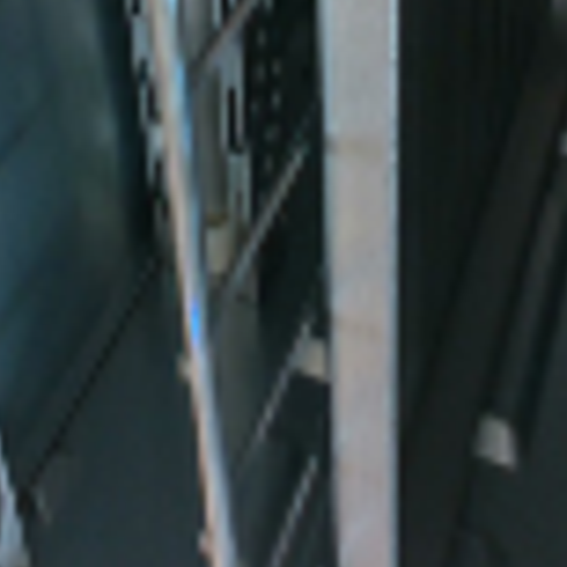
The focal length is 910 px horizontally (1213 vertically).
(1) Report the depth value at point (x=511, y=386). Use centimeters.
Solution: 21.8 cm
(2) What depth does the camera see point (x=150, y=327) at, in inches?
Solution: 9.4 in
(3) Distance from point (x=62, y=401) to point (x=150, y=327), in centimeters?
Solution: 2.7 cm
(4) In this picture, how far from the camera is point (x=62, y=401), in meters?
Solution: 0.223 m
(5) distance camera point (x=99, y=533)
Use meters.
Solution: 0.208 m
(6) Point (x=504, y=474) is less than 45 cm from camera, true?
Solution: yep
